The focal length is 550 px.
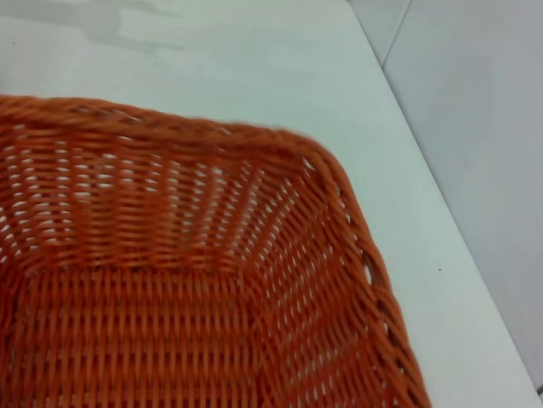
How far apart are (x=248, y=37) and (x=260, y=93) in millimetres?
102

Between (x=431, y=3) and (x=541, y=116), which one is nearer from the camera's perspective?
(x=541, y=116)

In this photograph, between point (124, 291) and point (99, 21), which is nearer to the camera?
point (124, 291)

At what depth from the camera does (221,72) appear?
0.517 metres

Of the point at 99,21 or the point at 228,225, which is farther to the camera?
the point at 99,21

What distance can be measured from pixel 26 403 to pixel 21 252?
0.253 ft

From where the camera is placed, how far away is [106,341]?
284 millimetres

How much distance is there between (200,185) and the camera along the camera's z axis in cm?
28.6

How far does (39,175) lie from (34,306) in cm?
7.1

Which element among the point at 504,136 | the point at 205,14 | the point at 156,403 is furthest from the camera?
the point at 205,14

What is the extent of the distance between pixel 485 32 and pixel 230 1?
0.311 metres

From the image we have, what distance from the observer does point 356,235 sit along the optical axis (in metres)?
0.254

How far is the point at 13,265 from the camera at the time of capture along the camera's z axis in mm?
291

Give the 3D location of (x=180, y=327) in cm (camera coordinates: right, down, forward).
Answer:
(-4.9, 6.6, 30.0)

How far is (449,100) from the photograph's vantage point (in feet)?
1.539

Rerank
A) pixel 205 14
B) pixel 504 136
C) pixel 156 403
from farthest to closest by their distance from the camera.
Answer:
pixel 205 14 > pixel 504 136 > pixel 156 403

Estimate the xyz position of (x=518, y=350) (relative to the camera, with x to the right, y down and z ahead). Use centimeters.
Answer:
(15.9, 9.4, 35.7)

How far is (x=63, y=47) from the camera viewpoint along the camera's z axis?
480mm

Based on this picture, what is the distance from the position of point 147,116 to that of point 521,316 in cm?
26.5

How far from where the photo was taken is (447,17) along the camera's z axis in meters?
0.485

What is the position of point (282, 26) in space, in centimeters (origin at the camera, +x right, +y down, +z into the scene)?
(1.2, -20.0, 62.3)

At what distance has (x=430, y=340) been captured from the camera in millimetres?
348

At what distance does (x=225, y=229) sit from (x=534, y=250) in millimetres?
198
